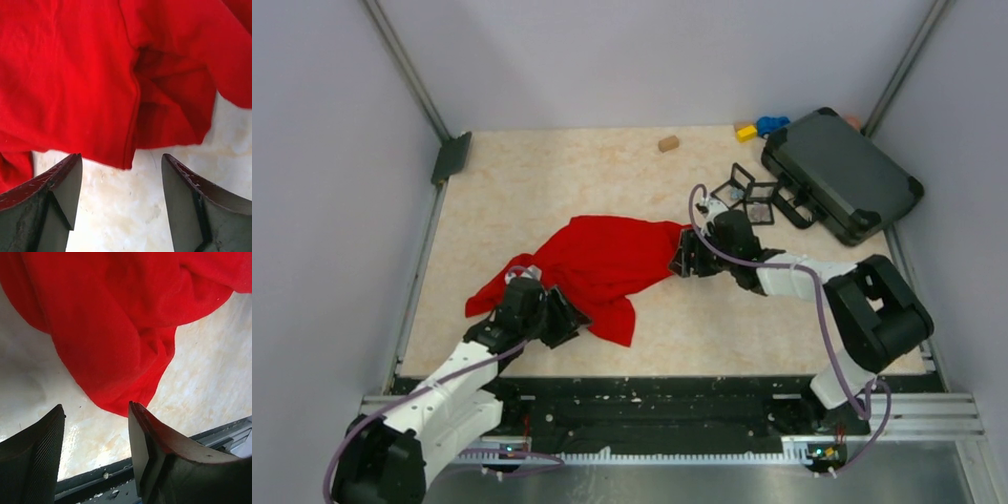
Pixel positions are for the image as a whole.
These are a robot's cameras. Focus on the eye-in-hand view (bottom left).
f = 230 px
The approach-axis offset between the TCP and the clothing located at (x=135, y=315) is 3.0 centimeters.
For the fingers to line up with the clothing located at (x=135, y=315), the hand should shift 2.1 centimeters right.
